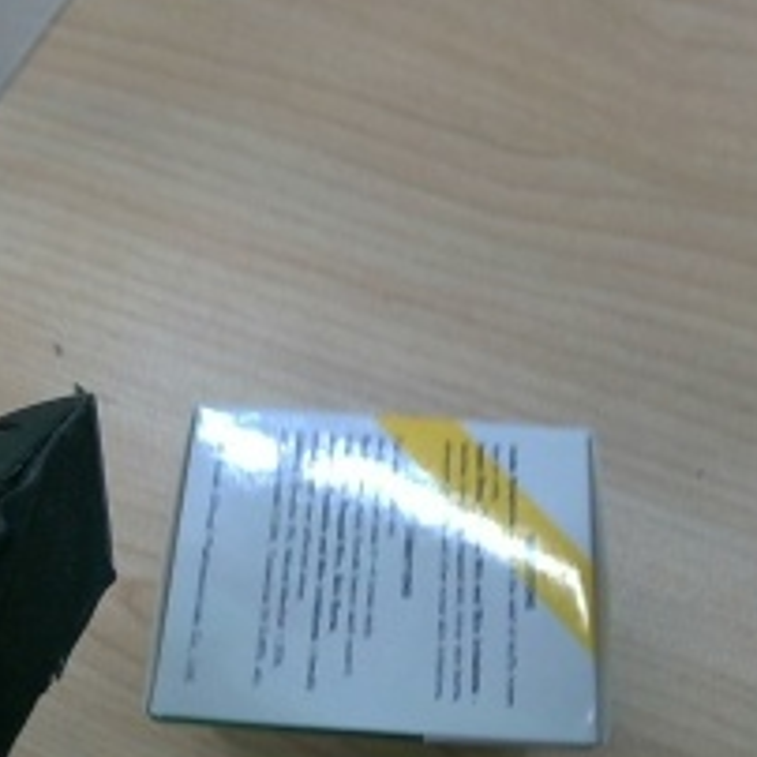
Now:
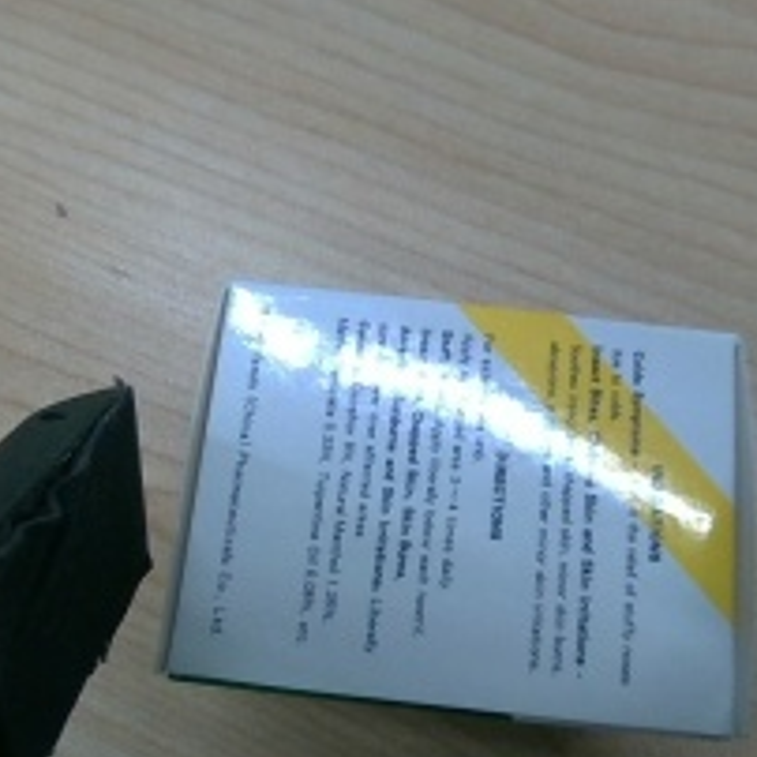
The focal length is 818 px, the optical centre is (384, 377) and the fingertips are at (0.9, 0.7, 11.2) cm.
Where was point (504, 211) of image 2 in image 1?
[427, 336]
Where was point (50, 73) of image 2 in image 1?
[49, 237]
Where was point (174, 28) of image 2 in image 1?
[151, 197]
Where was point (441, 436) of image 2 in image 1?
[362, 518]
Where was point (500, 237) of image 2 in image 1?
[424, 358]
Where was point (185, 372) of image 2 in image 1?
[162, 481]
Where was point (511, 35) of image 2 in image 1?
[428, 194]
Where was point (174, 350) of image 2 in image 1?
[153, 462]
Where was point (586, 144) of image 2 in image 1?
[492, 279]
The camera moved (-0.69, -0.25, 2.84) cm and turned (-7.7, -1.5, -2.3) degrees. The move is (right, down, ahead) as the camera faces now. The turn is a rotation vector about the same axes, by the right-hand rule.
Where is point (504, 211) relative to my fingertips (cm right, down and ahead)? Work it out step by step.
In image 1: (427, 336)
Lens distortion: small
Without the rotation = (427, 336) rotated by (7.7, 1.5, 2.3) degrees = (453, 226)
Parallax in x = 453 - 504 = -51 px
Pixels from centre = 453 - 384 = 69 px
Depth = (focal length · move right - pixels from centre · move ahead) / parallax = (818 · (-0.69) - 69 · 2.84) / (-51) = (-564.42 - 195.96) / (-51) = -760.38 / (-51) = 14.9 cm
Right of the camera = (x - centre x) · depth / focal length = (504 - 384) · 14.9 / 818 = 2.2 cm
Down from the camera = (y - centre y) · depth / focal length = (211 - 377) · 14.9 / 818 = -3.0 cm
From the fingertips = (right, down, depth) - fingertips = (2.2, -3.0, 14.9) - (0.9, 0.7, 11.2) = (1.3, -3.7, 3.7) cm
Would the fingertips close on that exact spot? no
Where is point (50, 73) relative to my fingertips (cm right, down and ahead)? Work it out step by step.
In image 1: (49, 237)
Lens distortion: small
Without the rotation = (49, 237) rotated by (7.7, 1.5, 2.3) degrees = (71, 109)
Parallax in y = 109 - 73 = 36 px
Pixels from centre = 109 - 377 = -268 px
Depth = (focal length · move down - pixels from centre · move ahead) / parallax = (818 · (-0.25) - (-268) · 2.84) / 36 = (-204.5 - (-761.12)) / 36 = 556.62 / 36 = 15.5 cm
Right of the camera = (x - centre x) · depth / focal length = (50 - 384) · 15.5 / 818 = -6.3 cm
Down from the camera = (y - centre y) · depth / focal length = (73 - 377) · 15.5 / 818 = -5.8 cm
From the fingertips = (right, down, depth) - fingertips = (-6.3, -5.8, 15.5) - (0.9, 0.7, 11.2) = (-7.2, -6.5, 4.3) cm
Would the fingertips close on that exact spot? no
